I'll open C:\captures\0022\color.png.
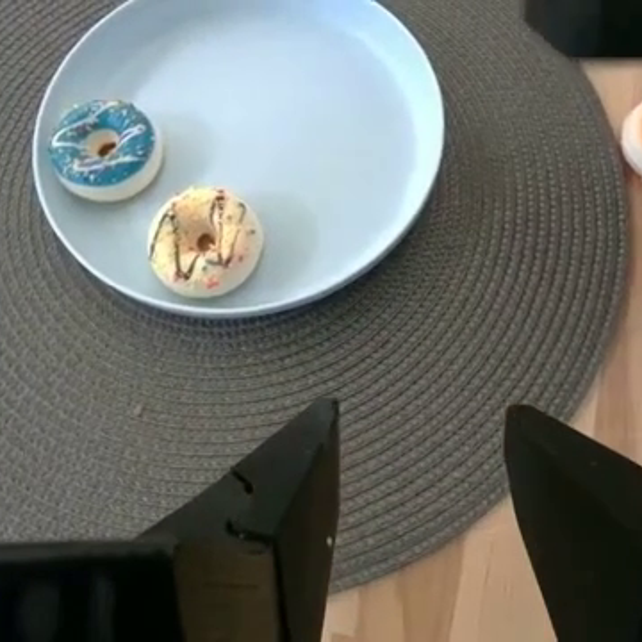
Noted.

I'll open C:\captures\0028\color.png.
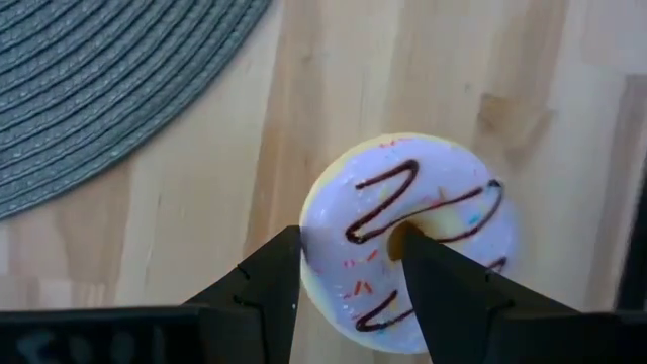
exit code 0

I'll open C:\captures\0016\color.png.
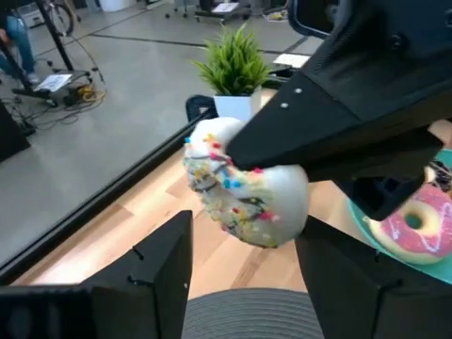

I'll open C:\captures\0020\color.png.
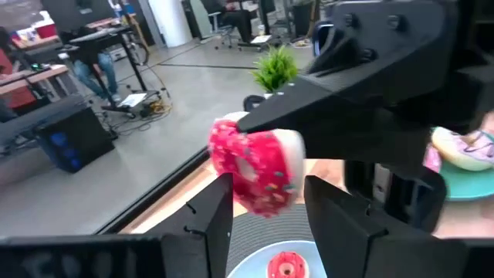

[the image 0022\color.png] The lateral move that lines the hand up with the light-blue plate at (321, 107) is 1.5 in left.
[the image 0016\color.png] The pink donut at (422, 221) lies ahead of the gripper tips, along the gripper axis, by 6.8 in.
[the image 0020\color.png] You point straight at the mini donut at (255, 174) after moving 0.3 in left and 0.4 in up.
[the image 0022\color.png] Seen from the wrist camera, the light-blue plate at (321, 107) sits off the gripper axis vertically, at 2.4 in up.
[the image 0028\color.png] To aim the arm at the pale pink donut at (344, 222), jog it 0.2 in left and 0.3 in up.
